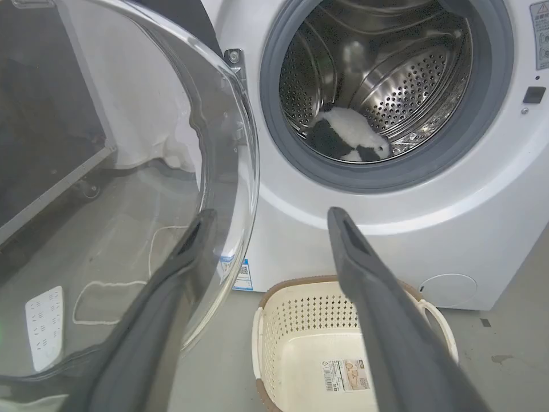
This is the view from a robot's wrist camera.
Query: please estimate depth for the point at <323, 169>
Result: 482 millimeters
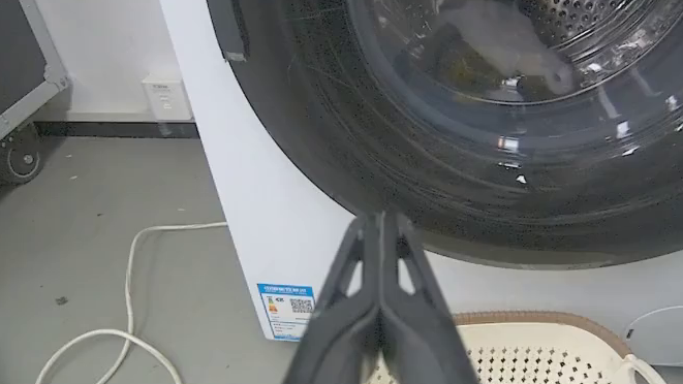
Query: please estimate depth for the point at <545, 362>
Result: 540 millimeters
